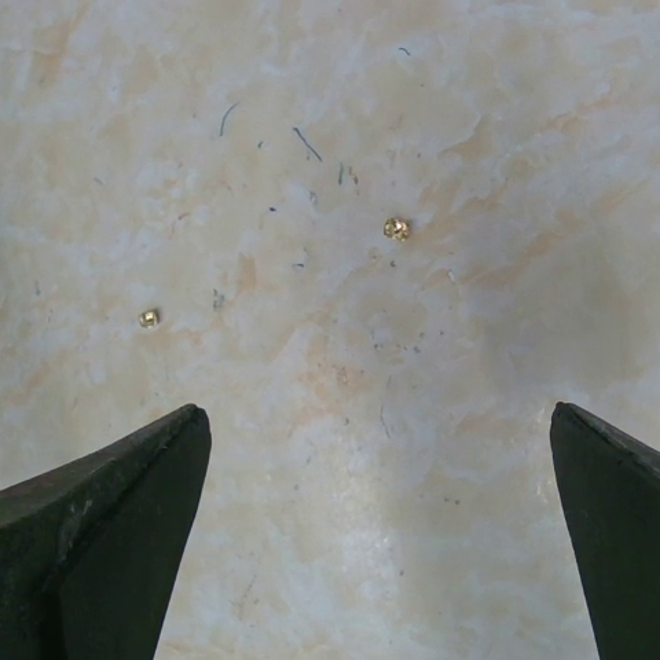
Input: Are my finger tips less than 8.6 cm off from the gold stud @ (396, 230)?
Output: no
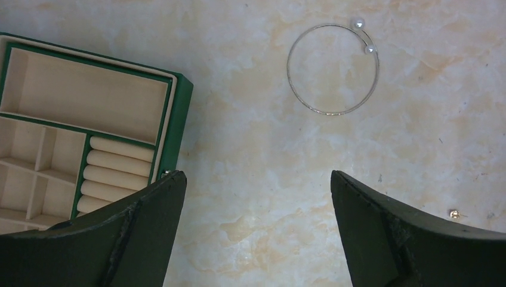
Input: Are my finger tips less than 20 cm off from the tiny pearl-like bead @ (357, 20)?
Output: no
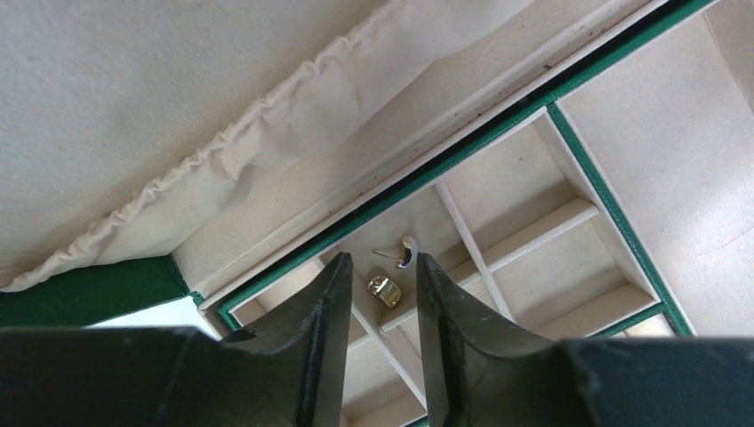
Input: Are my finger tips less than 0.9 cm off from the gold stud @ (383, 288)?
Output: no
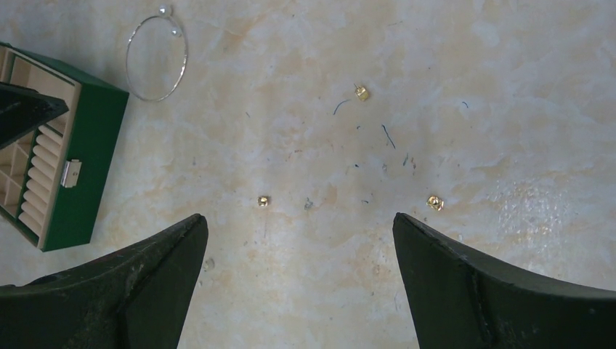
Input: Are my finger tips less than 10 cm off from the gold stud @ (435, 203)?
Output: no
